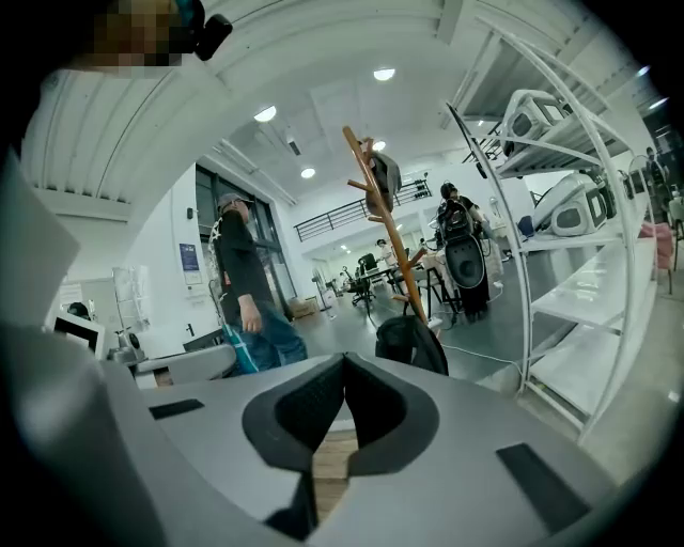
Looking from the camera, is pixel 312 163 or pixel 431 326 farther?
pixel 312 163

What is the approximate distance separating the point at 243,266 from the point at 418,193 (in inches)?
285.12

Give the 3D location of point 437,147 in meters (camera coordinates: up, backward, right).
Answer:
(5.470, -5.283, 4.036)

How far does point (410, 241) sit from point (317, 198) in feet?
14.190

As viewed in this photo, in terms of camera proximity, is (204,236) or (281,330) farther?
(204,236)

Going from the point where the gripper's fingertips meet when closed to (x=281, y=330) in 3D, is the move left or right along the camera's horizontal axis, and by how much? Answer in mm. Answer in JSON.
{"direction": "left", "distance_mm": 372}

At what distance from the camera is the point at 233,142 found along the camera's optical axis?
3.030 metres

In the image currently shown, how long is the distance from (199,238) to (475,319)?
4190 millimetres

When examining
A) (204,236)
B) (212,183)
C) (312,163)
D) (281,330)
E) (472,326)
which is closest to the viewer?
(281,330)

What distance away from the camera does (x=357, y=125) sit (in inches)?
158.01

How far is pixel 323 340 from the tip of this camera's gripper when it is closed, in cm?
272.7

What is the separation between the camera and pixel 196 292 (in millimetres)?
1979

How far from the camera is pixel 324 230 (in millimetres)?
6557

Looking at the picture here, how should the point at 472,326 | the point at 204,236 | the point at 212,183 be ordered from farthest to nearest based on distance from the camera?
the point at 212,183 → the point at 204,236 → the point at 472,326

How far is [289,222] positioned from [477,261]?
6355mm

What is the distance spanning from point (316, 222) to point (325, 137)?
10.711 ft

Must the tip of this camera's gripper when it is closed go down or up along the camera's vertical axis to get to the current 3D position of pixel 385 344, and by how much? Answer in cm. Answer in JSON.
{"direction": "down", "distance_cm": 18.8}

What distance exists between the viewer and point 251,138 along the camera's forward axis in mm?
3216

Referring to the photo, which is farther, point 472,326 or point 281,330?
point 472,326

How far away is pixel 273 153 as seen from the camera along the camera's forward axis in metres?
4.005

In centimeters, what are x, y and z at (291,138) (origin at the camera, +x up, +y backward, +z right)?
(374.3, -351.2, -144.9)

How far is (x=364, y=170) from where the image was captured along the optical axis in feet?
1.703

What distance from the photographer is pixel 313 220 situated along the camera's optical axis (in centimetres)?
653.2

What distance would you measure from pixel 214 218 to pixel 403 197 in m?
6.685

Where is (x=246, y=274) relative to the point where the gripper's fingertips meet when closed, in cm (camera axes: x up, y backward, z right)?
(5.6, -68.2, -51.9)

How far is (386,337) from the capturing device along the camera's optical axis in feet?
1.716

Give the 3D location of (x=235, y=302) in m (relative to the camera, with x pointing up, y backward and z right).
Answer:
(-0.160, -0.796, -0.609)
